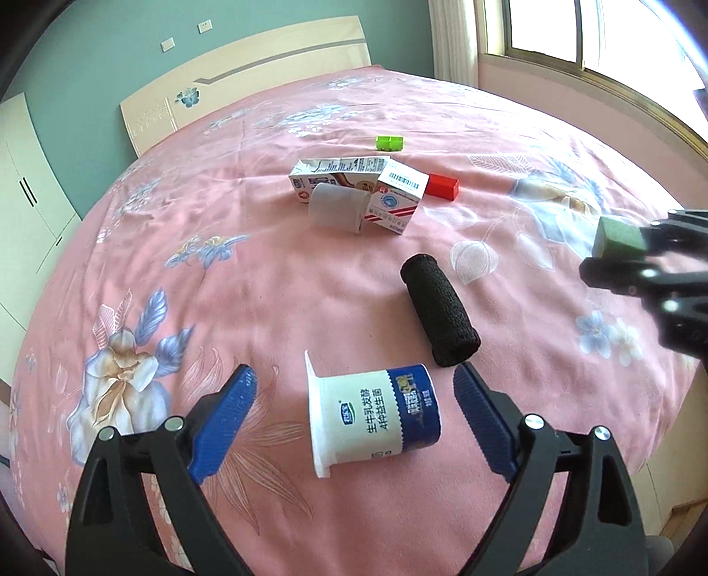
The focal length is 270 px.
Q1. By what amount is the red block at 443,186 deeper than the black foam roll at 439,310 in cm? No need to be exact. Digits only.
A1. 12

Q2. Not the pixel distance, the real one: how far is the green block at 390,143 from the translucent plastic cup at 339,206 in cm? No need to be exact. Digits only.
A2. 19

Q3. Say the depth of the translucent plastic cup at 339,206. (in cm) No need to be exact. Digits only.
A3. 27

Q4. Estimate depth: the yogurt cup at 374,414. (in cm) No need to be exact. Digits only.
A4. 11

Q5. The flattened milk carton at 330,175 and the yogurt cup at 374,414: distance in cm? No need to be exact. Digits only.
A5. 26

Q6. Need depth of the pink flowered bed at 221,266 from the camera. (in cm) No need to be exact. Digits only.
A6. 27

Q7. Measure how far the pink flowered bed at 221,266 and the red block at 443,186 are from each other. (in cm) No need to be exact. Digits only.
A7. 27

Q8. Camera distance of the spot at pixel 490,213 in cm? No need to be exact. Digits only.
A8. 27

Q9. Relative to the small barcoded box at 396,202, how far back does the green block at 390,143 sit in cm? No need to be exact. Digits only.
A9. 14

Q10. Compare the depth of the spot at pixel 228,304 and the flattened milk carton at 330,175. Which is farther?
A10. flattened milk carton at 330,175

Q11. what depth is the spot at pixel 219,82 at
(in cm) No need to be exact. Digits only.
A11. 120

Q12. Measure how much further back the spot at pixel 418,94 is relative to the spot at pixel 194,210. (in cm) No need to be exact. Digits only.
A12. 30

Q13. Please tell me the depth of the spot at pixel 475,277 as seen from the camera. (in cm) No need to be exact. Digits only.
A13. 22

